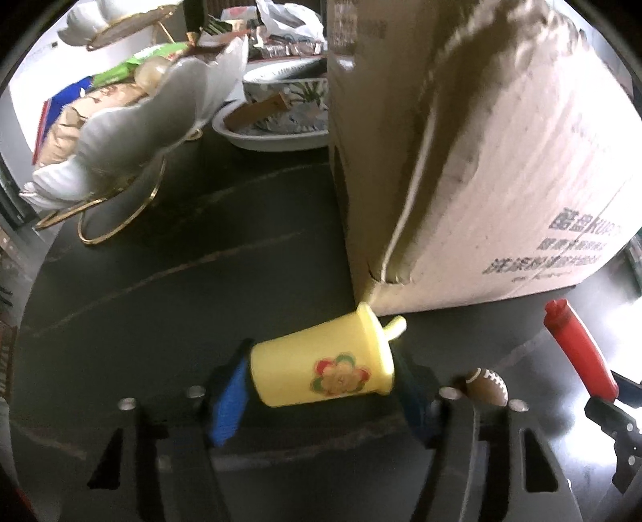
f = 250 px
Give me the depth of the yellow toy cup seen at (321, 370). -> About 0.090 m
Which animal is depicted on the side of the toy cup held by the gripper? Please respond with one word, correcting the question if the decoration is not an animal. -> Flower
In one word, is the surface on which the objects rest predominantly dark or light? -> Dark
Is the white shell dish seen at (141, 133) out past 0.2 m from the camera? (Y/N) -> N
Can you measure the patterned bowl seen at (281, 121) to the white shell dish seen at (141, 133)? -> About 0.145 m
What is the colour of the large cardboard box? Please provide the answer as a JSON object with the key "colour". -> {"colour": "brown"}
